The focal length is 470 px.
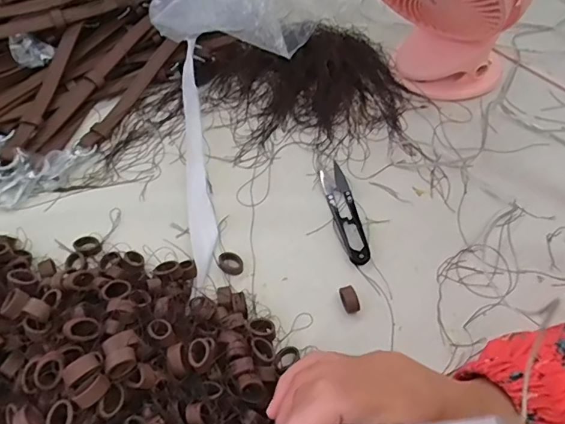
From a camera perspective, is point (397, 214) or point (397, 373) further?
point (397, 214)

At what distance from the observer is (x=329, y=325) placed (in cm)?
35.9

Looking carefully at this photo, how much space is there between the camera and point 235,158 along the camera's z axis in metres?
0.444

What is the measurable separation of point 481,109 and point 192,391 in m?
0.369

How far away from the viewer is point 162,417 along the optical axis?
280 mm

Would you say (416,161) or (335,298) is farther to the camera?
(416,161)

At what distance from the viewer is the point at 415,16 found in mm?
451

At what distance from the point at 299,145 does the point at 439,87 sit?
0.511ft

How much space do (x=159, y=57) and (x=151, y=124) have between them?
71 millimetres

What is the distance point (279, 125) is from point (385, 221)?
0.142 m

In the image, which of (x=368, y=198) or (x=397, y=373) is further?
(x=368, y=198)

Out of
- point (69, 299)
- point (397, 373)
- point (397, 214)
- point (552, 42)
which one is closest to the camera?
point (397, 373)

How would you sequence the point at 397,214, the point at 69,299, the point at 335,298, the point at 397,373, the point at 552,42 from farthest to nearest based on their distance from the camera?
the point at 552,42 → the point at 397,214 → the point at 335,298 → the point at 69,299 → the point at 397,373

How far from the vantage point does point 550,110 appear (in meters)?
0.470

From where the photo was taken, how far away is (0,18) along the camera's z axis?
464mm

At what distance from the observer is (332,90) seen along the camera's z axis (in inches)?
18.21

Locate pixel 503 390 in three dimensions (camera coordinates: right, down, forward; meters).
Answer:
(0.121, 0.097, 0.257)

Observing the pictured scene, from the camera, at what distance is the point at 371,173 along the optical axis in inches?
17.05

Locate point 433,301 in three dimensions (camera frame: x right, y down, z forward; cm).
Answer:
(11.8, 7.1, 37.0)

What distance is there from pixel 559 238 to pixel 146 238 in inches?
13.66

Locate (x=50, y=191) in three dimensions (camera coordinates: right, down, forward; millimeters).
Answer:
(-207, -18, 422)

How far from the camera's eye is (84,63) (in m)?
0.472

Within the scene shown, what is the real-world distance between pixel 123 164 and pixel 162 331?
0.622ft
